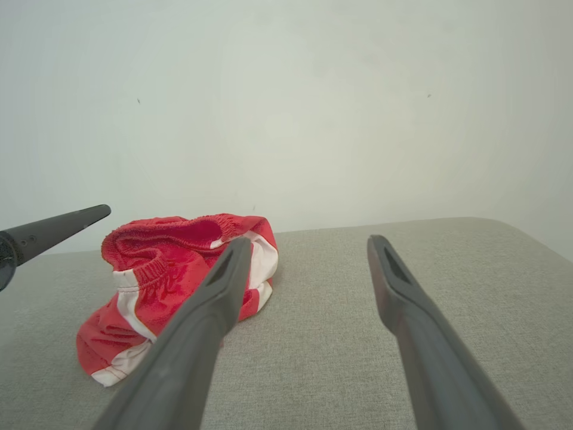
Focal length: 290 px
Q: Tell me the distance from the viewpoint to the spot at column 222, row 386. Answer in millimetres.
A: Somewhere near 239 millimetres.
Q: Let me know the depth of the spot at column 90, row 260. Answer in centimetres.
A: It's about 50.8 centimetres away.
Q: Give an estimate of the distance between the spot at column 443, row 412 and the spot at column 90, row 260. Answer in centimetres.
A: It's about 57.8 centimetres.
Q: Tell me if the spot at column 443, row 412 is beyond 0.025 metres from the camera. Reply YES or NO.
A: YES
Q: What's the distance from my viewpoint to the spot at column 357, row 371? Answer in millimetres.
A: The spot at column 357, row 371 sits about 231 millimetres away.
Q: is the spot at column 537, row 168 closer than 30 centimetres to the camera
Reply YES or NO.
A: NO
